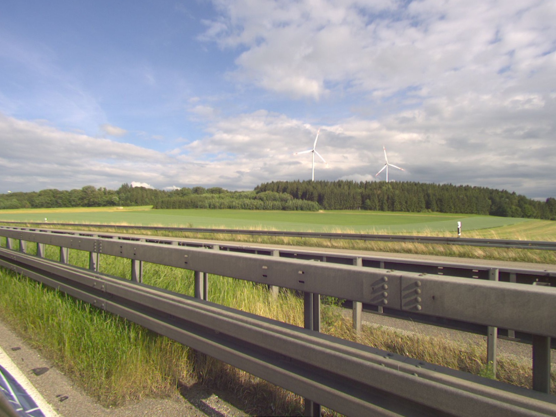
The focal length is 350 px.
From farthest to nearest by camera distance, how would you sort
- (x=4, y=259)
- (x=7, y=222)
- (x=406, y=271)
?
(x=7, y=222)
(x=406, y=271)
(x=4, y=259)

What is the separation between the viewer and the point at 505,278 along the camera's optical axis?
29.1 feet

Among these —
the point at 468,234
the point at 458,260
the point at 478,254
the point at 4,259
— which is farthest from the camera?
the point at 468,234

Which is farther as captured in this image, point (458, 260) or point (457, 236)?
point (457, 236)

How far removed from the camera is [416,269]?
10312mm

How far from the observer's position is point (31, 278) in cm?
577

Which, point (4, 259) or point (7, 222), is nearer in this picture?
point (4, 259)

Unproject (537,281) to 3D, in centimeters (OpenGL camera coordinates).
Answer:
(624, -171, -834)

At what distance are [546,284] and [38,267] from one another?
1037cm

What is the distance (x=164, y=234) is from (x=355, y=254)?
19.1 m

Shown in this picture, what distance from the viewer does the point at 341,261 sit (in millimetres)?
12232

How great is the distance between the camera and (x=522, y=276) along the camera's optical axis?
29.6ft

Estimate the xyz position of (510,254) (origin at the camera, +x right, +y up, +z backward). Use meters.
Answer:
(8.72, -1.68, -12.96)

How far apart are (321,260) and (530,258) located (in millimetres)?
7469

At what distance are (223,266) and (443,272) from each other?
6725 millimetres

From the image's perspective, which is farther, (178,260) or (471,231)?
(471,231)

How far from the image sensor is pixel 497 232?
14338mm

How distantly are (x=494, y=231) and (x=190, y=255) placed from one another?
13.3 m

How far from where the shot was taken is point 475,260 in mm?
12503

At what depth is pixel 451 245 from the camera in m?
14.3

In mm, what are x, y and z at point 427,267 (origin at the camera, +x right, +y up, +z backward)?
(4622, -1769, -10672)

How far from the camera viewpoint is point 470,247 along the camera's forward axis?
1430cm

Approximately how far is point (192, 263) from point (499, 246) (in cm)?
1158
